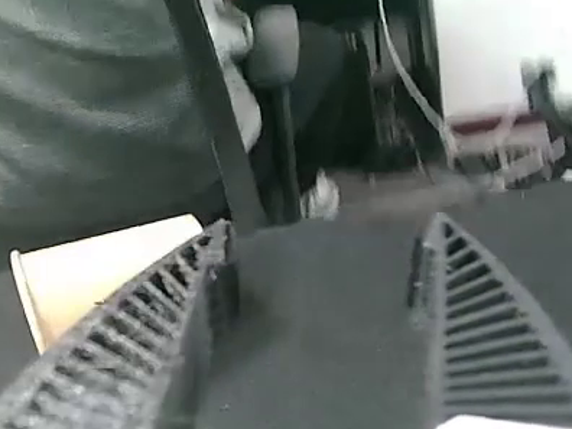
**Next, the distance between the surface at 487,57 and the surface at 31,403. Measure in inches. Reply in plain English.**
Measured point to point, the surface at 487,57 and the surface at 31,403 are 58.2 in apart.

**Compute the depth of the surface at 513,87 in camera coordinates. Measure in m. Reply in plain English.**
The distance between the lens and the surface at 513,87 is 1.465 m.

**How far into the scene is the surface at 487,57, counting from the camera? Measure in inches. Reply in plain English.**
The surface at 487,57 has a depth from the camera of 56.5 in.

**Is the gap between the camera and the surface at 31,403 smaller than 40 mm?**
Nope

